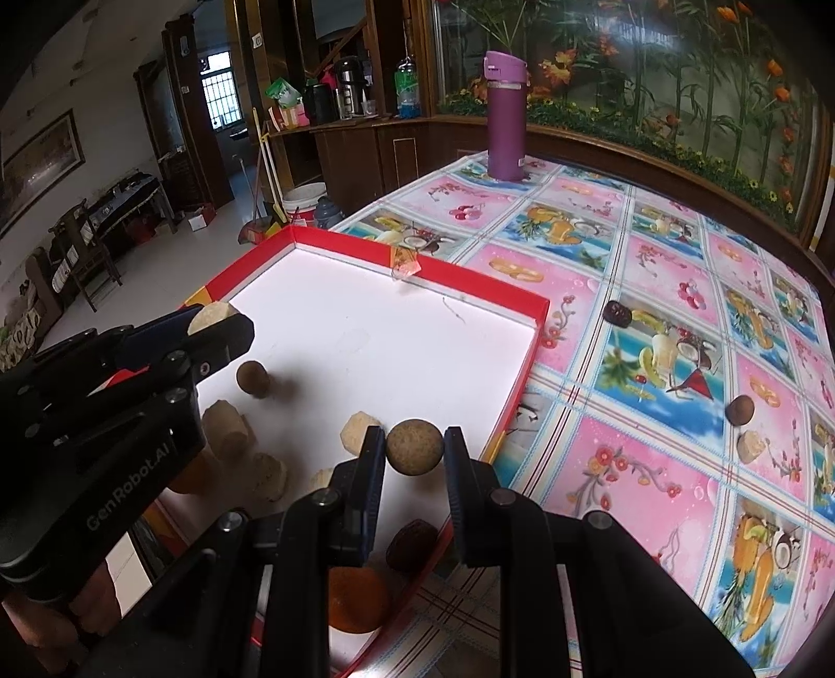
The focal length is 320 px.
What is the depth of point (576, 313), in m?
0.240
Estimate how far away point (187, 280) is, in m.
1.781
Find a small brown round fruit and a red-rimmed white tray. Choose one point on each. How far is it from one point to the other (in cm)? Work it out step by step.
Small brown round fruit: pixel (413, 443), depth ≈ 11.0 cm
Red-rimmed white tray: pixel (439, 347), depth ≈ 21.9 cm
Difference across the image ≈ 4.0 cm
Depth difference = 21.9 − 11.0 = 10.9 cm
Total distance = √(difference across the image² + depth difference²) = √(4.0² + 10.9²) = 11.6 cm
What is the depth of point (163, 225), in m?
2.650
